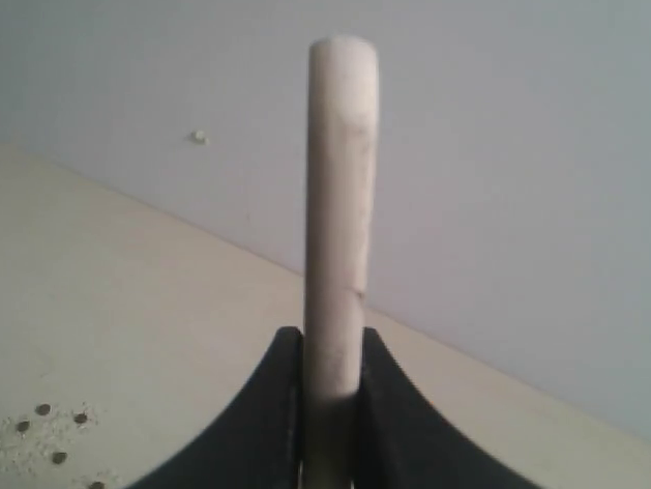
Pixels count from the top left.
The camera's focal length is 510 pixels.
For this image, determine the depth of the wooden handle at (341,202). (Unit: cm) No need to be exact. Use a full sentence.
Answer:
In camera coordinates, the wooden handle at (341,202) has a depth of 8 cm.
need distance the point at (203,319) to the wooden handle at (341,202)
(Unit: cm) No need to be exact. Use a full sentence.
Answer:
Measured in 3D, the distance from the point at (203,319) to the wooden handle at (341,202) is 48 cm.
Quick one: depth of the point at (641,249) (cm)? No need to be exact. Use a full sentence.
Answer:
In camera coordinates, the point at (641,249) has a depth of 44 cm.
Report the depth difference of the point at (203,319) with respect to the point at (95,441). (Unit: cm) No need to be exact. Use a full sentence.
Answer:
The point at (203,319) is farther from the camera than the point at (95,441) by 15 cm.
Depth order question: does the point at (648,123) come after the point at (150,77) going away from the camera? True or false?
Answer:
false
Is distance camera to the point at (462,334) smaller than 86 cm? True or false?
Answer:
true
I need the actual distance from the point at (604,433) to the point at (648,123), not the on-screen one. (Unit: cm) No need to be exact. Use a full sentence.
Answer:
Measured point to point, the point at (604,433) and the point at (648,123) are 30 cm apart.
